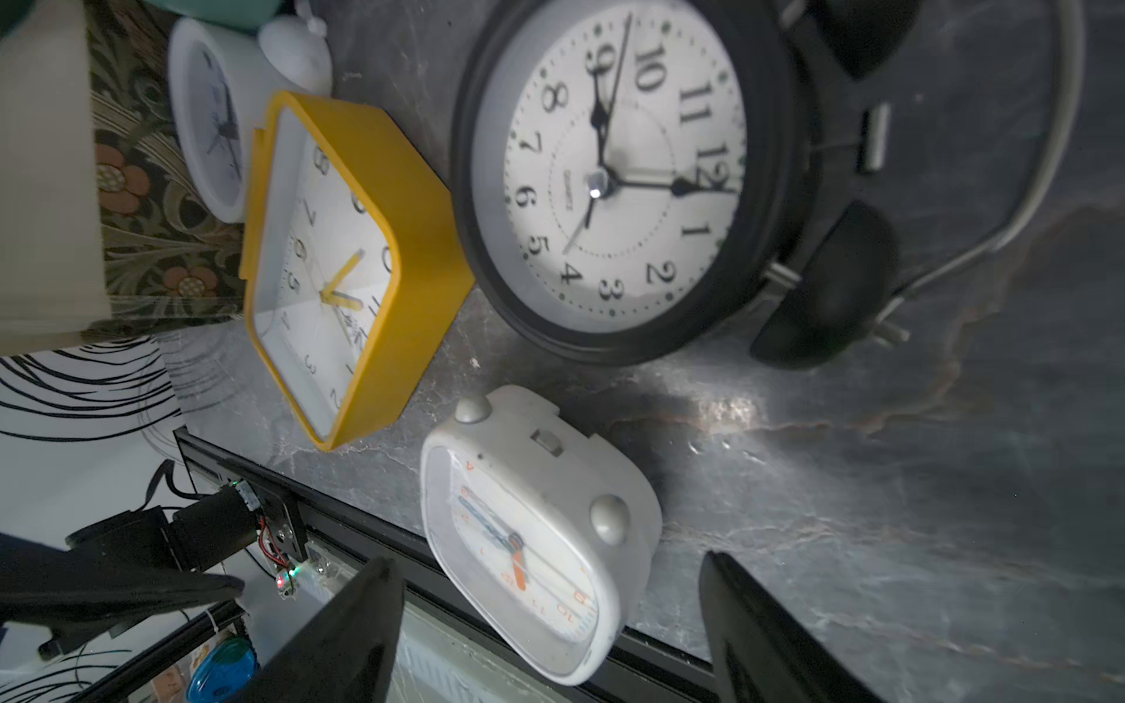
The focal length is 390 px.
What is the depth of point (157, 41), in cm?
21.4
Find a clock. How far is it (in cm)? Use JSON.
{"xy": [541, 508], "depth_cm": 11.8}
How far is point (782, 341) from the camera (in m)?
0.08
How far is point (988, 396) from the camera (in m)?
0.09
